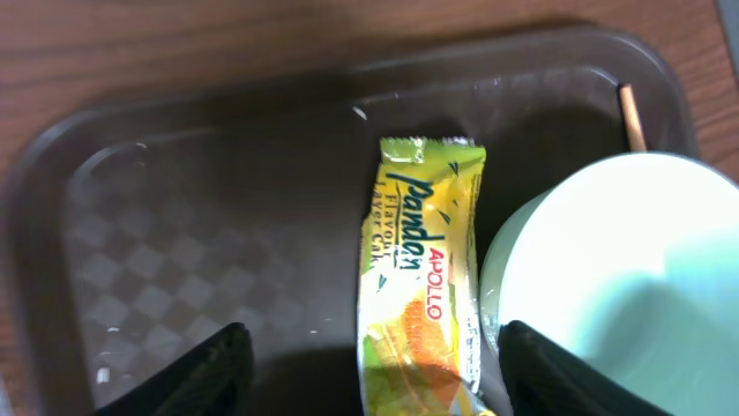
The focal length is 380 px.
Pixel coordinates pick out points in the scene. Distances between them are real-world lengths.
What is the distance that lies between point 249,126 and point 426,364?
0.129 m

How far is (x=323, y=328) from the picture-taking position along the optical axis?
16.9 centimetres

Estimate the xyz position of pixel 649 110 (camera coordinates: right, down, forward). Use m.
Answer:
(0.143, -0.050, 0.191)

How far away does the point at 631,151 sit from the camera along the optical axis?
0.621 feet

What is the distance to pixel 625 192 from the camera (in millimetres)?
155

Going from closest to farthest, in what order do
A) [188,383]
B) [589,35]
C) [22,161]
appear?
[188,383], [22,161], [589,35]

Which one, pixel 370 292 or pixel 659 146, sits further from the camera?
pixel 659 146

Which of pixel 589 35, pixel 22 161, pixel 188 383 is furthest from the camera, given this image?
pixel 589 35

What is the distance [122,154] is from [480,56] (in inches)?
6.69

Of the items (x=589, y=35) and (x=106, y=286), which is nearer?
(x=106, y=286)

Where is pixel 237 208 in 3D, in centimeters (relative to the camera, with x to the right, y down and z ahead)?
(-6.0, 0.0, 16.6)

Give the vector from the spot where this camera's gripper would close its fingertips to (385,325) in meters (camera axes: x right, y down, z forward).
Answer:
(0.007, 0.016, 0.064)

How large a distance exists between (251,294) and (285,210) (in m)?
0.040

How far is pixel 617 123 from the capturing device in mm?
188

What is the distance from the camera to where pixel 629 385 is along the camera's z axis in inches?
7.07

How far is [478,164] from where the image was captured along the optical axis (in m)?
0.163

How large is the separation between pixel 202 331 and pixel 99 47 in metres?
0.133

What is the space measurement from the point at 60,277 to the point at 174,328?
50mm

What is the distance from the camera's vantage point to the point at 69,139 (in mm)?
159

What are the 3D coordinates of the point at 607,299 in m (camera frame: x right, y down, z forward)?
(0.118, 0.046, 0.185)

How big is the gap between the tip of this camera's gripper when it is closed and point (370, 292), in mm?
65

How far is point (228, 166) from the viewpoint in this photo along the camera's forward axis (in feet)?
0.546

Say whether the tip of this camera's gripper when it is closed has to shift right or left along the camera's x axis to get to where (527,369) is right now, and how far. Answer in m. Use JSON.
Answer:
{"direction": "right", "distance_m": 0.034}

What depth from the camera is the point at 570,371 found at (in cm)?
6.6

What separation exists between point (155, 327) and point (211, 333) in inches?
0.94

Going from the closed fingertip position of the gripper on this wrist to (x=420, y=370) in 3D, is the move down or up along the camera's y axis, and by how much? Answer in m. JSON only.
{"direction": "down", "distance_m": 0.035}

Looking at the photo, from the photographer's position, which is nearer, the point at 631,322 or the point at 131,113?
the point at 131,113
